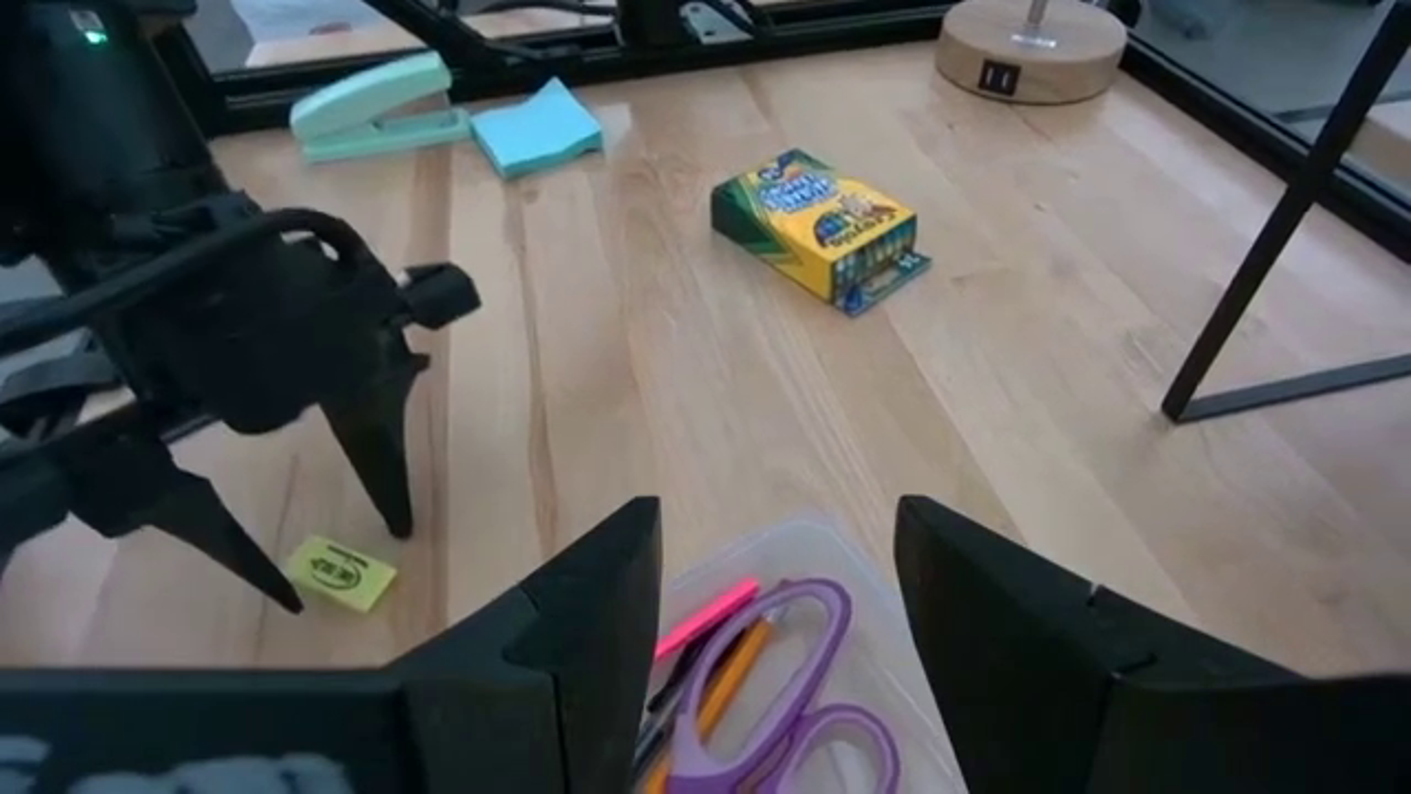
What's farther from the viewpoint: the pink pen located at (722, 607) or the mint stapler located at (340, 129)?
Farther: the mint stapler
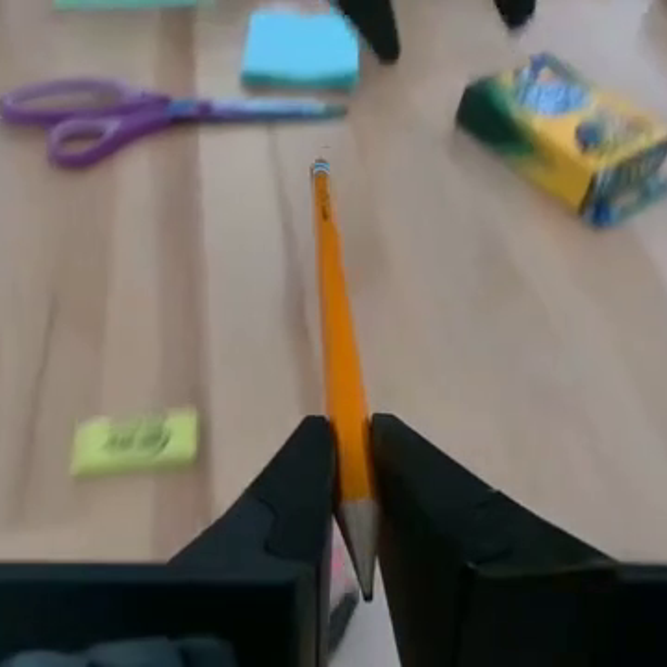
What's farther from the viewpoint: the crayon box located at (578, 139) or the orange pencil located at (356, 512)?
Farther: the crayon box
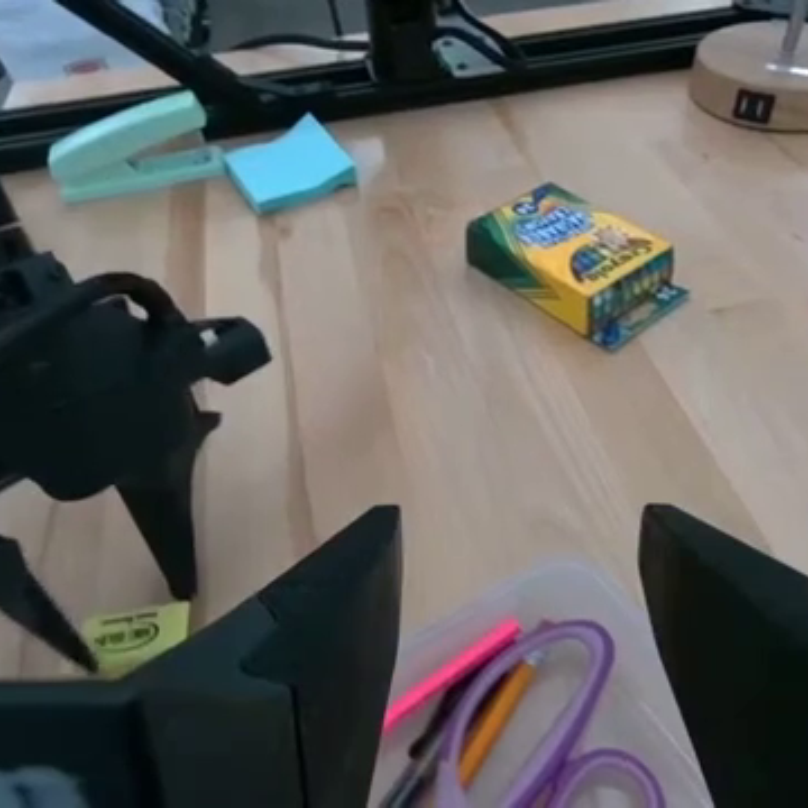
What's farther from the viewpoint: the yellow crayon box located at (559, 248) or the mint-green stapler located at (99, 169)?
Farther: the mint-green stapler
